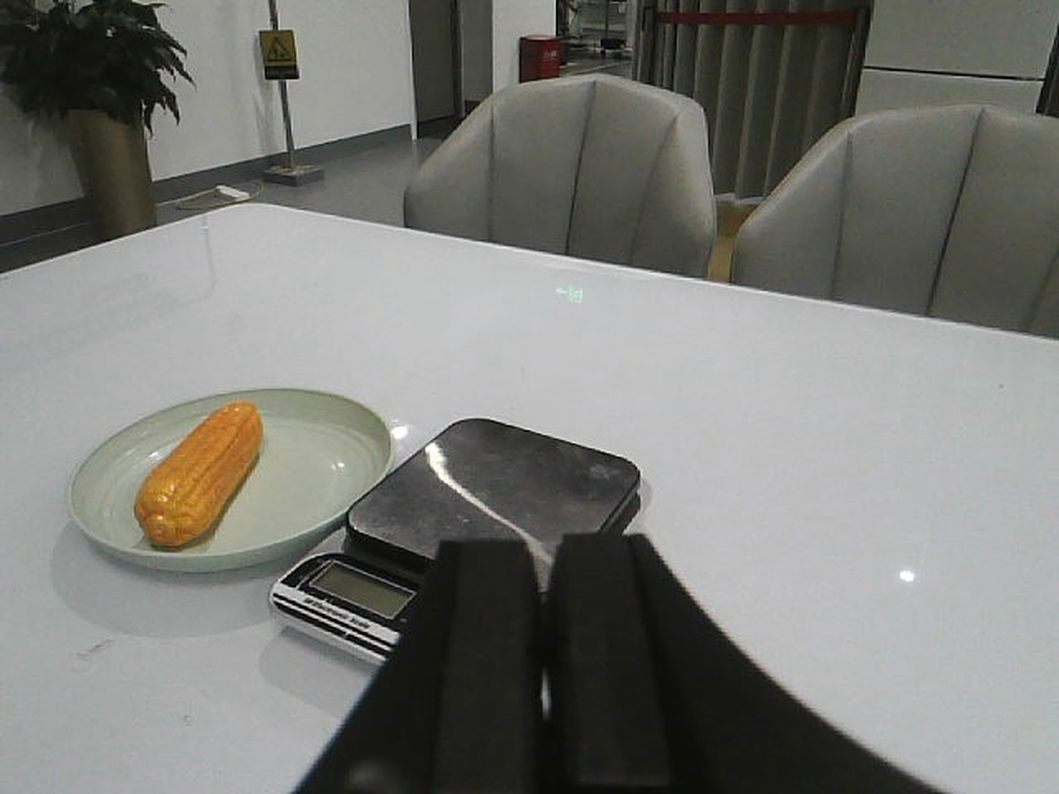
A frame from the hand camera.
(1) Moving sideways, through which edge could the plate near (325, 447) leave the frame after the shorter trip: right or left?
Solution: left
(2) If a spotlight crossed the photo starting at the left edge, would it light the corn before or after lighting the centre?
Solution: before
(3) Drag the corn horizontally toward the nearest side edge of the frame. Which of its sides is at the front, left or right?
Solution: left
